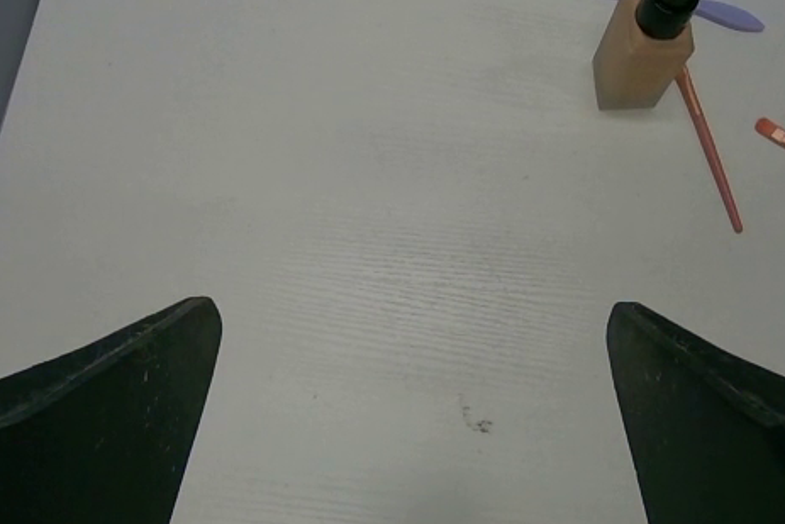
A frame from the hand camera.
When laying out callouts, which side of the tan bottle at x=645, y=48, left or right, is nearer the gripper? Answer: left
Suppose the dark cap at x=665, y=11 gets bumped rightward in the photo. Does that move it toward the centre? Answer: no
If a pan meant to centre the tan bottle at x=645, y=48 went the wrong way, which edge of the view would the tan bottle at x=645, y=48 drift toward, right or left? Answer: right
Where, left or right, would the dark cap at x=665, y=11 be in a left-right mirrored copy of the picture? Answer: left
